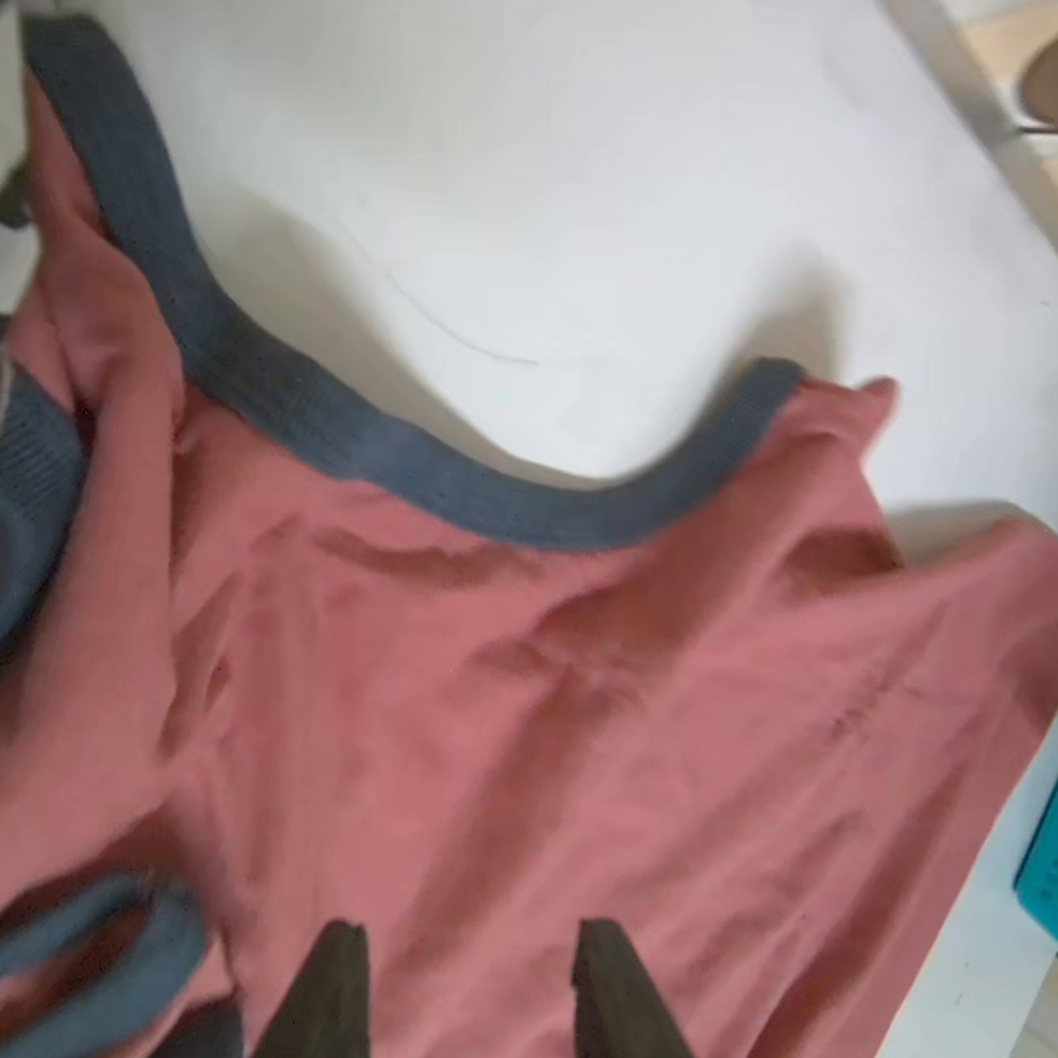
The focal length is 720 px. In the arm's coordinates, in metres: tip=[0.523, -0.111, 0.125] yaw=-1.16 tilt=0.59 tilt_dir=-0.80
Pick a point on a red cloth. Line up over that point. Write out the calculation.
Red cloth: pixel (507, 714)
Where the gripper would land: (239, 666)
Gap right in the picture ≈ 0.082 m
Gap up in the picture ≈ -0.034 m
Picture right, in the arm's axes = (cos(yaw), sin(yaw)) = (cos(-1.16), sin(-1.16)) = (0.399, -0.917)
Picture up, in the arm's axes = (-sin(yaw), cos(yaw)) = (0.917, 0.399)
Move = gap right × picture right + gap up × picture up = 0.082 × (0.399, -0.917) + (-0.034) × (0.917, 0.399) = (0.002, -0.089) m
Goal = tip + move = (0.523, -0.111) + (0.002, -0.089) = (0.525, -0.200) m
Length of the move = √(0.002² + (-0.089)²) = 0.089 m
Lined up to begin with (within 0.02 m)? 0.089 ≥ 0.02, so no
